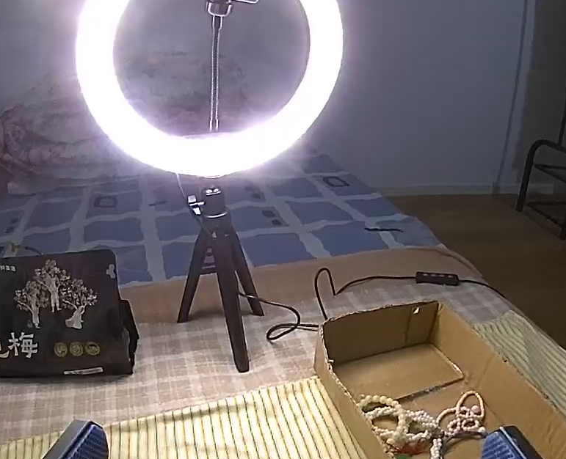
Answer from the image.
point (329,119) z-depth: 1820 mm
the shallow cardboard box at (531,394) depth value: 374 mm
distant one of point (200,189), point (537,74): point (537,74)
farther from lens, point (326,205) or point (18,1): point (18,1)
point (147,231) depth from viewpoint: 864 mm
point (465,21) depth (from camera): 1772 mm
